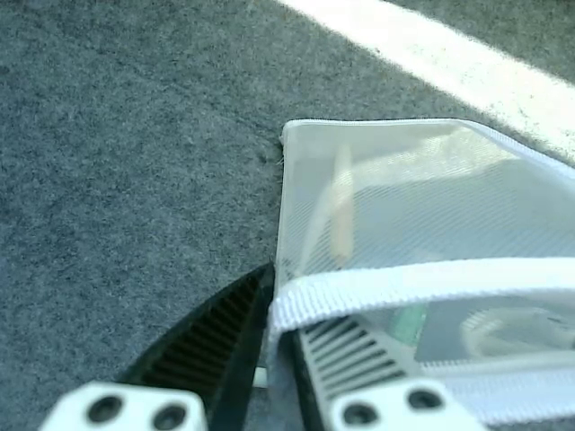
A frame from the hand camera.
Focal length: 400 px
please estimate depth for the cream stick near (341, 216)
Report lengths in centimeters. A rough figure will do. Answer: 26
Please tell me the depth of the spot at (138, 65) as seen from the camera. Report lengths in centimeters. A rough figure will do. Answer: 30
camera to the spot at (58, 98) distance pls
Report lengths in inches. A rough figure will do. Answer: 12
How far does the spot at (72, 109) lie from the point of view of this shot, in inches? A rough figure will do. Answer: 12
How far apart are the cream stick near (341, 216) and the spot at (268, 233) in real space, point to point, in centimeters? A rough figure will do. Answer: 5
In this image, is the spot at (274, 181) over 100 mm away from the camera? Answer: yes
